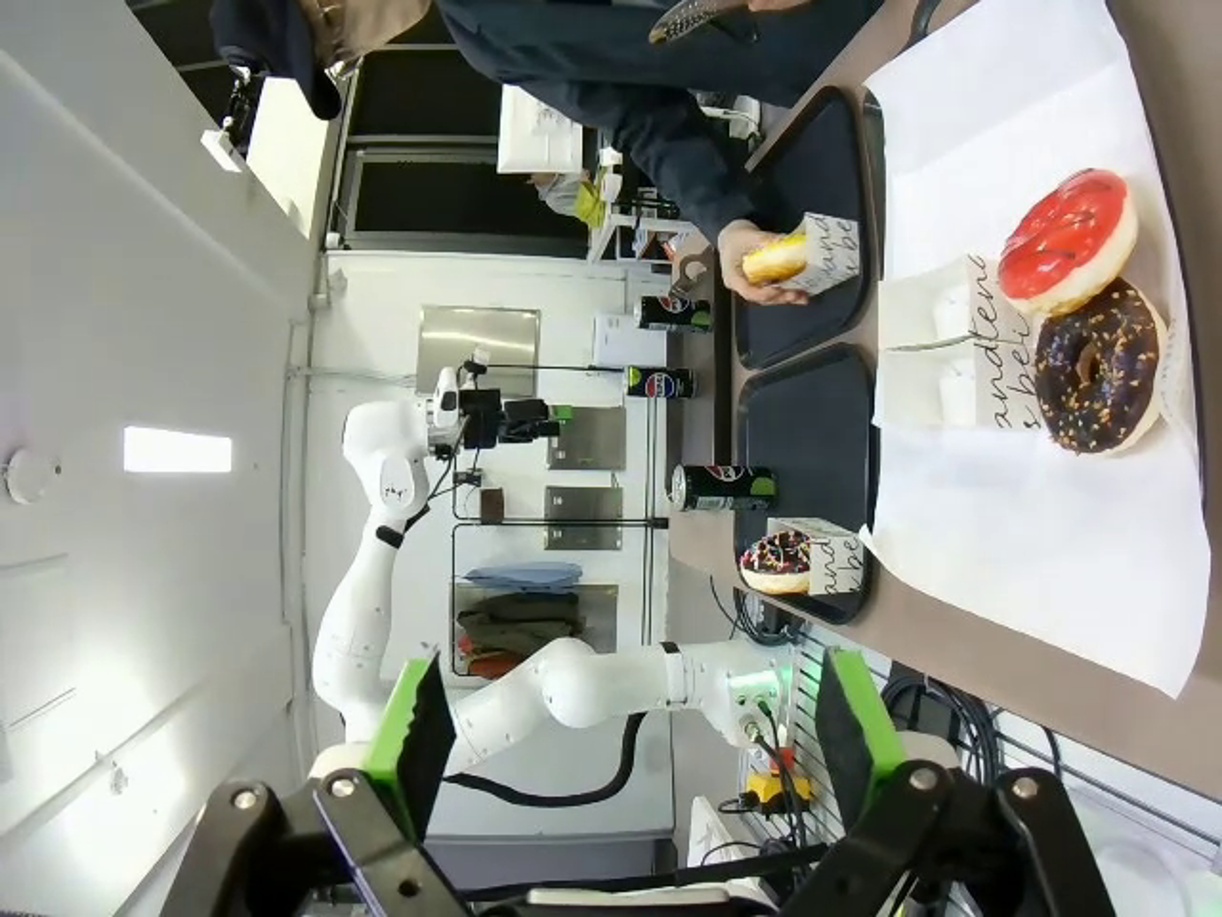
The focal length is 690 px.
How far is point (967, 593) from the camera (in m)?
0.41
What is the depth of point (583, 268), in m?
4.35
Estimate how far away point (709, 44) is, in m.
0.64
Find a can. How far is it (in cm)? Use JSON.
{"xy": [697, 486], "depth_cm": 78.7}
